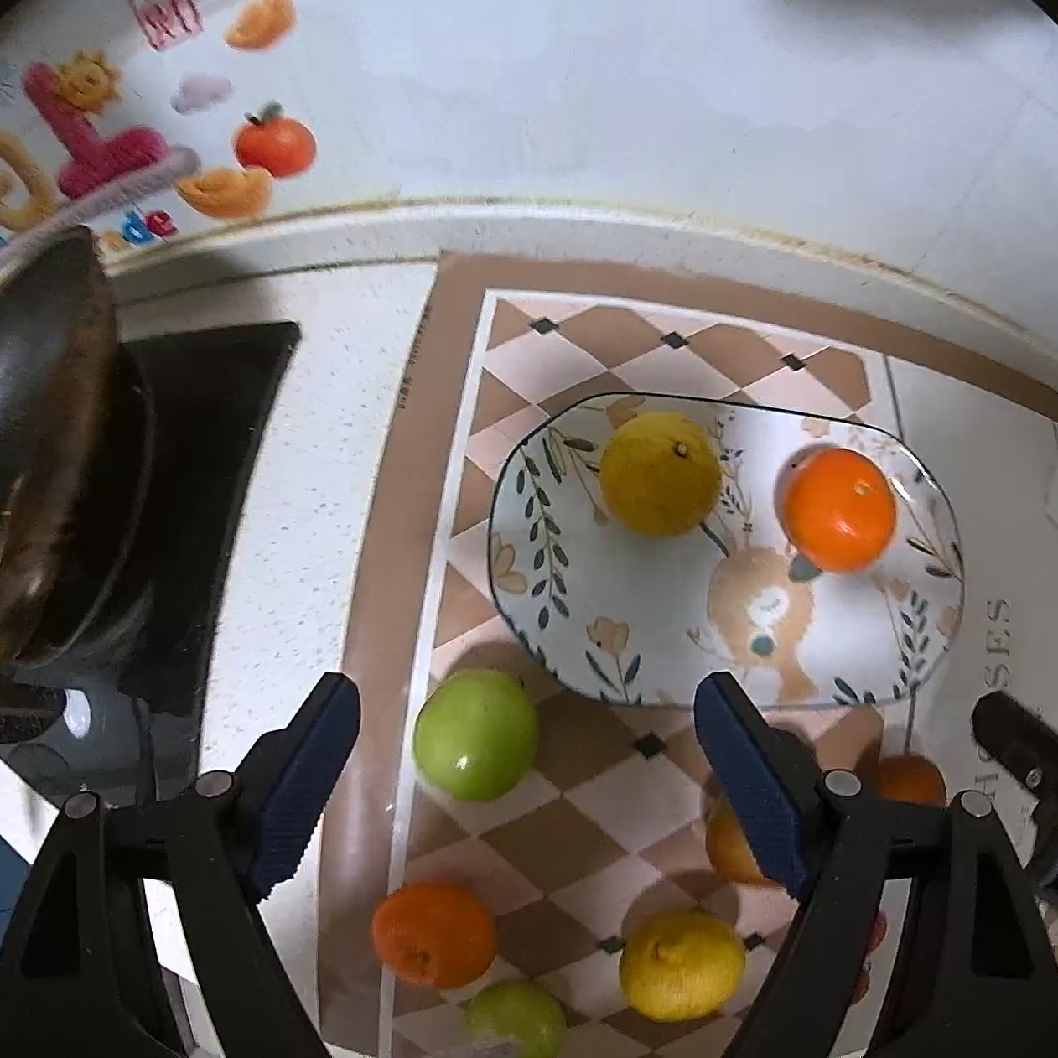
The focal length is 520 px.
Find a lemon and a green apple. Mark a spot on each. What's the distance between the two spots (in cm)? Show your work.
Lemon: at (657, 465), depth ≈ 21.7 cm
Green apple: at (476, 734), depth ≈ 20.4 cm
Offset across the image ≈ 13.8 cm
Depth offset = 21.7 − 20.4 = 1.3 cm
Total distance = √(offset across the image² + depth offset²) = √(13.8² + 1.3²) = 13.9 cm
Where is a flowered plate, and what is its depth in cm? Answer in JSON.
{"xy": [630, 617], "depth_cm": 25.3}
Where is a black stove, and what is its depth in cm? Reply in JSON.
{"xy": [108, 719], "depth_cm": 25.4}
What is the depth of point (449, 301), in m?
0.319
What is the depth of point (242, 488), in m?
0.292
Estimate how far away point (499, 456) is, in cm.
28.7
